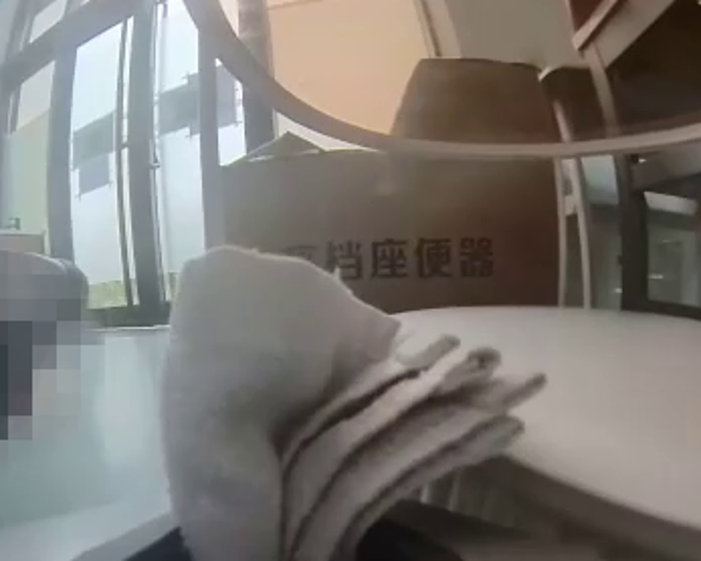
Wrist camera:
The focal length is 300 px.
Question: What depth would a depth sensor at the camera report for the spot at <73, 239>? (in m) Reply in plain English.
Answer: Around 1.61 metres.

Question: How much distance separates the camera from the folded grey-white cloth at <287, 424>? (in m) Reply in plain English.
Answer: That's 0.07 metres.

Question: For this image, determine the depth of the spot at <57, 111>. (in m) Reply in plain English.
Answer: Close to 1.63 metres.

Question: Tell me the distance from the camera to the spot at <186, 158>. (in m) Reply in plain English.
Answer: That's 1.62 metres.

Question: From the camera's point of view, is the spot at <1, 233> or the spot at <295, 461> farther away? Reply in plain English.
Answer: The spot at <1, 233> is more distant.

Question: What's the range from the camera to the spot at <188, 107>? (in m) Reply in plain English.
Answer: Roughly 1.63 metres.

